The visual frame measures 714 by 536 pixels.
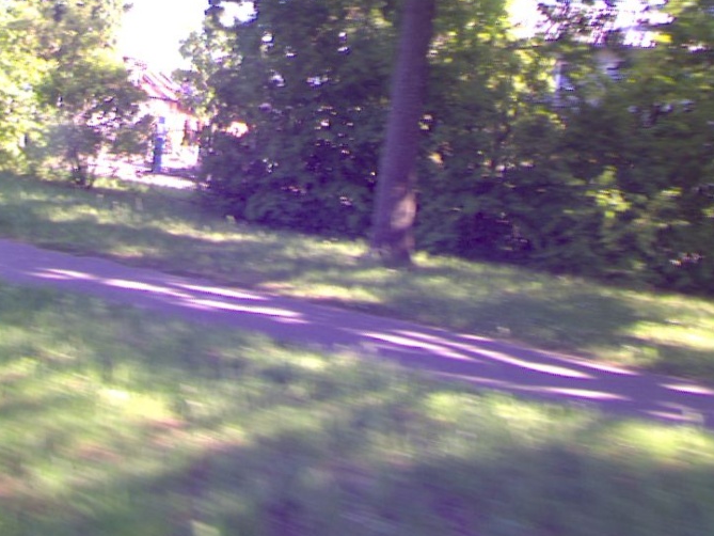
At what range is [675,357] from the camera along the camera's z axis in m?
9.21

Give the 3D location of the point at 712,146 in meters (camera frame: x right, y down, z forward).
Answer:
(4.90, -1.69, 15.76)

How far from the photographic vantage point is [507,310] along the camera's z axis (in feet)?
33.8

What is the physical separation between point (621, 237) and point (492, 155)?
198 cm

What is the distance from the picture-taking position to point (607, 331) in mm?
10051

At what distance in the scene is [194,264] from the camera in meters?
11.0

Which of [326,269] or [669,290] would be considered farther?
[669,290]

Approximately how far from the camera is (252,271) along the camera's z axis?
1077 cm

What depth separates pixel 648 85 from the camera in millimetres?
14408

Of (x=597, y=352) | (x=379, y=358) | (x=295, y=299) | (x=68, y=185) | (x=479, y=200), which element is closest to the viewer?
(x=379, y=358)

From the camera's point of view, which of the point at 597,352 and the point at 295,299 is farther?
the point at 295,299

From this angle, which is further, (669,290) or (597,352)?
(669,290)

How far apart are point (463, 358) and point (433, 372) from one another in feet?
3.82

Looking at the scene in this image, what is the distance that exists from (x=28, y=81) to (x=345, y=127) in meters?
7.54

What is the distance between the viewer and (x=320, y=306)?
32.2ft

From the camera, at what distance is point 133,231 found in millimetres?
12439

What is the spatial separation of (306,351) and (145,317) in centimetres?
115

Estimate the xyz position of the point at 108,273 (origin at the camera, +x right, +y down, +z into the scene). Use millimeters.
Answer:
(-2394, 73, 9971)

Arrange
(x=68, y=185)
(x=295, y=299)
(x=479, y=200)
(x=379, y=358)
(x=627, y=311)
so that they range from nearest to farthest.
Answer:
(x=379, y=358) → (x=295, y=299) → (x=627, y=311) → (x=479, y=200) → (x=68, y=185)

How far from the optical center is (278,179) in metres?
15.9

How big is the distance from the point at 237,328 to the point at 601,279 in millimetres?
7970

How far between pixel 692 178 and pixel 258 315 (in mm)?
8510

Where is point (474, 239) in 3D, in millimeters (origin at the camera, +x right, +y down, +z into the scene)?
(1664, -429, 16014)
